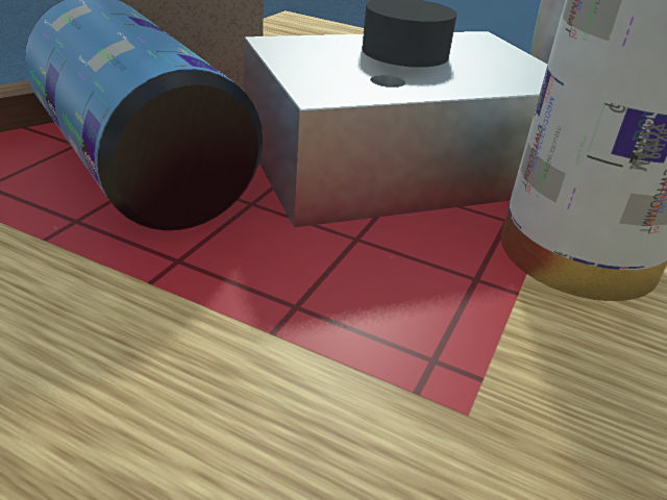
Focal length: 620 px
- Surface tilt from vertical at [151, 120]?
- ~0°
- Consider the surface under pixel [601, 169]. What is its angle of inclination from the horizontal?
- ~90°
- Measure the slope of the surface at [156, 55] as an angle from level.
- ~3°
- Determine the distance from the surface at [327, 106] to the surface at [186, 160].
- ~58 millimetres
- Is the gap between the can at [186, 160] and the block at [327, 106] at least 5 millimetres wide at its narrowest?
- yes
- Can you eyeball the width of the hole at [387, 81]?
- ~15 millimetres
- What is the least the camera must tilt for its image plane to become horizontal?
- ~56°
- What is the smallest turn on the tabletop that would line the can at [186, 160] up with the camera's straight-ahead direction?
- ~37°
